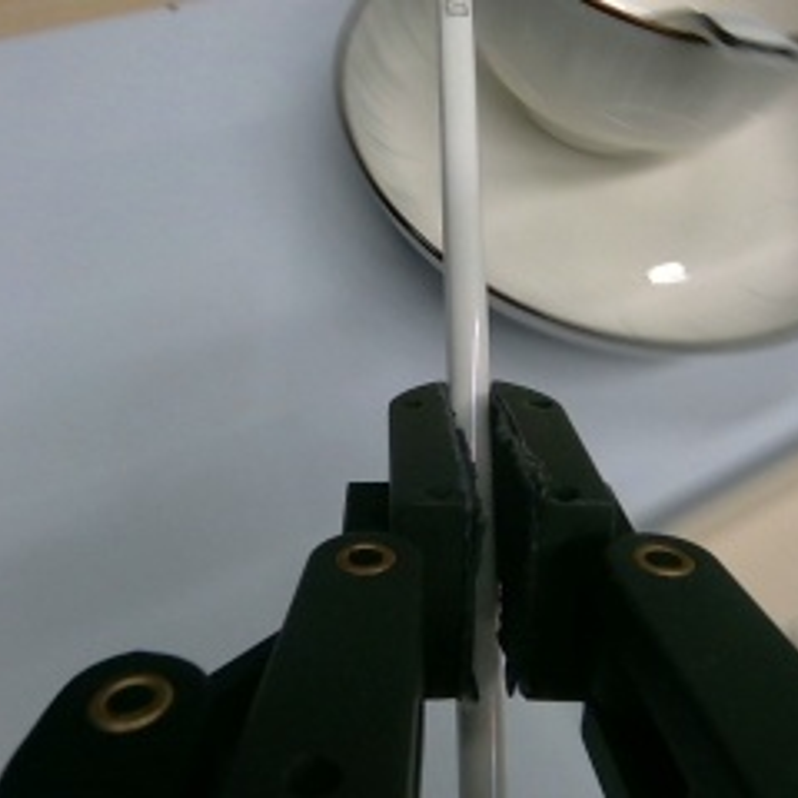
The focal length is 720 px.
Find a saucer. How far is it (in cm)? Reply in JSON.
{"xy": [706, 247], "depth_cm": 23.6}
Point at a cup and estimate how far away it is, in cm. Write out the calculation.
Pixel: (636, 74)
Edge pixels: (500, 78), (796, 78)
Apparent size = 796 - 500 = 296 px
Real size ≈ 8.1 cm
Depth = focal length * real size / apparent size = 720 * 8.1 / 296 = 19.7 cm
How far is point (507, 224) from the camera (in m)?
0.23
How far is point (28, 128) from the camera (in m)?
0.23
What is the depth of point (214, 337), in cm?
20.9
